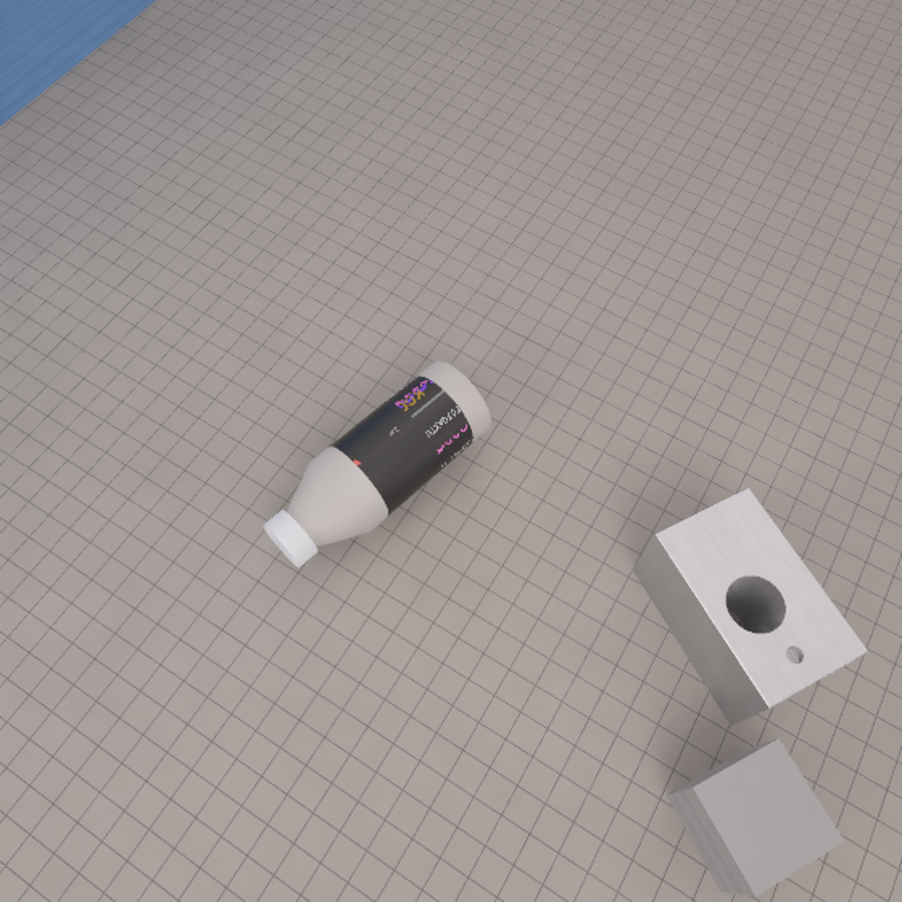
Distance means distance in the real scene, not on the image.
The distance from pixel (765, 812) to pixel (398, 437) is 250 millimetres.
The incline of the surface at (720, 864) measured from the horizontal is 90°.
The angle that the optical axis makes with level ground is 63°.
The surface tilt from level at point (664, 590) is 90°.
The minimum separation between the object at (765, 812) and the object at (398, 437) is 201 millimetres.
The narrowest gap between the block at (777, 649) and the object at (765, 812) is 13 millimetres.
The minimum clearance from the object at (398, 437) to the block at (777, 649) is 113 millimetres.
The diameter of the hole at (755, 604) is 29 millimetres.
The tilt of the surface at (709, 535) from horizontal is 0°.
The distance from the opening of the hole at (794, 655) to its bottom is 5 millimetres.
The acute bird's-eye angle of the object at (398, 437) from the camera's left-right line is 44°.
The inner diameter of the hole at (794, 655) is 8 millimetres.
